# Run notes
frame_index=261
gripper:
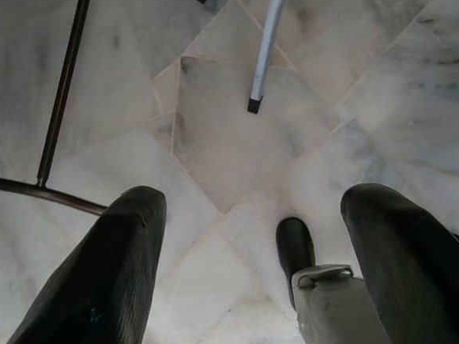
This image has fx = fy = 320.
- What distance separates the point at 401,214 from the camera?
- 7.5 centimeters
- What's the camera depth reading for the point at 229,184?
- 65.5 centimeters
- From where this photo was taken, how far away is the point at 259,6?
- 66.2 centimeters
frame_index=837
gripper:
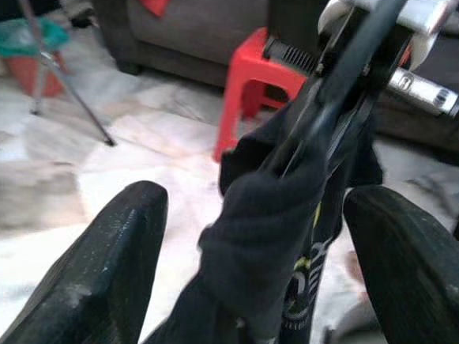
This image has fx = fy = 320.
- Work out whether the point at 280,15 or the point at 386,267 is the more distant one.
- the point at 280,15
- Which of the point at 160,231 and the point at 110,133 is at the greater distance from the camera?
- the point at 110,133
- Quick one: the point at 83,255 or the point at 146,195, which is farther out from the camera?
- the point at 146,195
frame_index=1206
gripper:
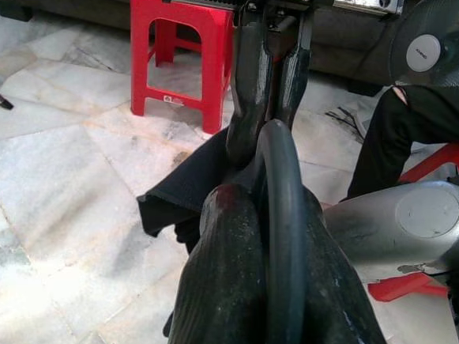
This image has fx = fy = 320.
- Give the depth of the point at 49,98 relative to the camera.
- 116.8 centimeters
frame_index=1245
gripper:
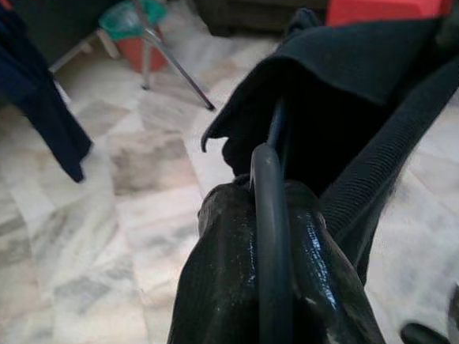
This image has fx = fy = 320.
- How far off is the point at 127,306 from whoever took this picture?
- 91.9 centimeters
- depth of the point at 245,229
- 6.7 centimeters
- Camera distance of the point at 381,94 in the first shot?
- 63.8 centimeters
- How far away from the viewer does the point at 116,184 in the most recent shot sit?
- 120.9 centimeters
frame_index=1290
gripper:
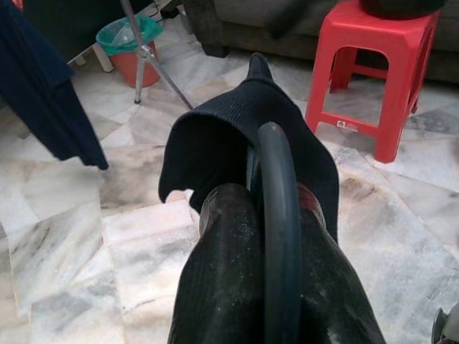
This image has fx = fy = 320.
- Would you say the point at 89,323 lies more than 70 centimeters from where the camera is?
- yes
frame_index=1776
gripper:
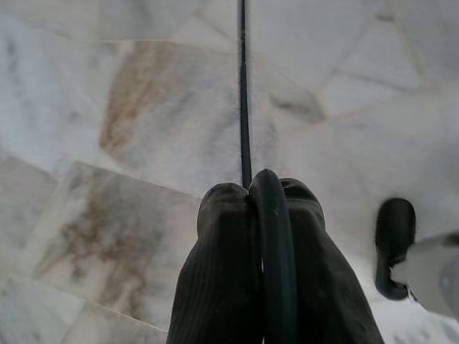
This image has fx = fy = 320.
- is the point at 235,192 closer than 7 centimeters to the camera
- no
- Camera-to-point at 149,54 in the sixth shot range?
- 73.0 centimeters
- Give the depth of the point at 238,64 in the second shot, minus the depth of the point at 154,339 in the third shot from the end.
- 19.7 centimeters
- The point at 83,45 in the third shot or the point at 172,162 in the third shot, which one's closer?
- the point at 172,162 in the third shot
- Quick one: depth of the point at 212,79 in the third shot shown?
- 107.8 centimeters
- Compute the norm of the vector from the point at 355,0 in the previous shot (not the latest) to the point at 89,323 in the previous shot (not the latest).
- 127.2 centimeters
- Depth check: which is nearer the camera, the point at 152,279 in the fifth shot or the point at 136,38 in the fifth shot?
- the point at 152,279 in the fifth shot
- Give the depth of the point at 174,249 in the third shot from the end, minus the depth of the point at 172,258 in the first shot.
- 33.5 centimeters
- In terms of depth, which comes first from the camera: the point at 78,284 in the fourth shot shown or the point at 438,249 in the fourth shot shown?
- the point at 438,249 in the fourth shot shown
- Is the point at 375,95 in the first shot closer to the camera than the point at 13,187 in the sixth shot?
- yes
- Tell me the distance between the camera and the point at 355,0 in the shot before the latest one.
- 101.4 centimeters
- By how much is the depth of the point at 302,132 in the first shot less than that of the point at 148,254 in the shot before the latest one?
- 36.0 centimeters
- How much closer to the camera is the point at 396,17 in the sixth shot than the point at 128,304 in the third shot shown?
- 18.2 centimeters
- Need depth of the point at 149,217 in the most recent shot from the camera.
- 68.3 centimeters
